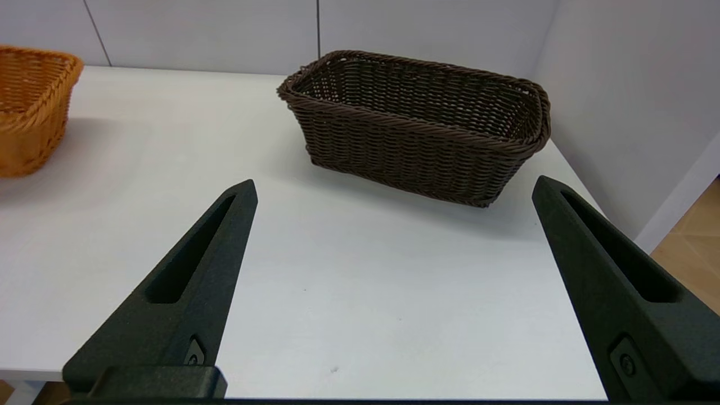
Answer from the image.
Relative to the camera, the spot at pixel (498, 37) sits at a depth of 25 inches.
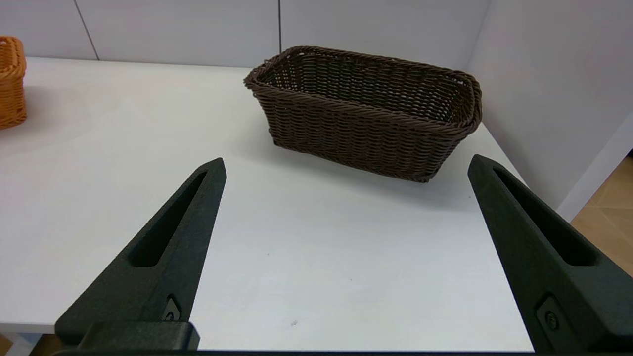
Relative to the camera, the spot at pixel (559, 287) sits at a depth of 3 inches.
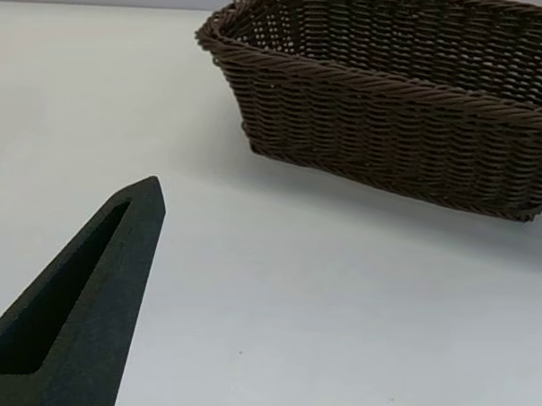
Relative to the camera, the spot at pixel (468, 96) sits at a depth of 13 inches.
